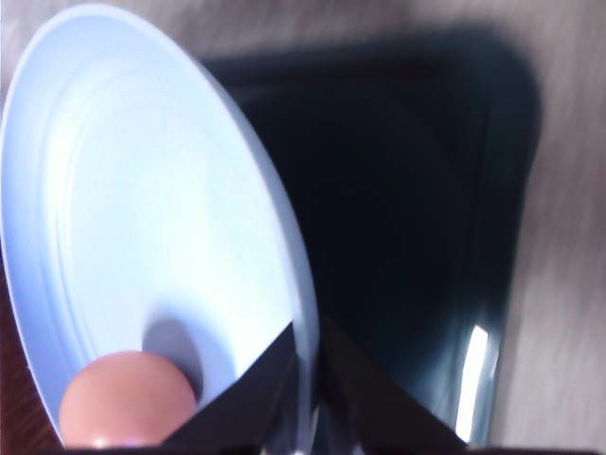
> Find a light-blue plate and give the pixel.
(143, 190)
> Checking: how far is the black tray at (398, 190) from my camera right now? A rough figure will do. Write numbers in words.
fourteen centimetres
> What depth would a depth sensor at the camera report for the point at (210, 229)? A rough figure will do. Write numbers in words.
fifteen centimetres
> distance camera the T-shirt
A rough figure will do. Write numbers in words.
can't see any T-shirt
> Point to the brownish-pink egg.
(128, 399)
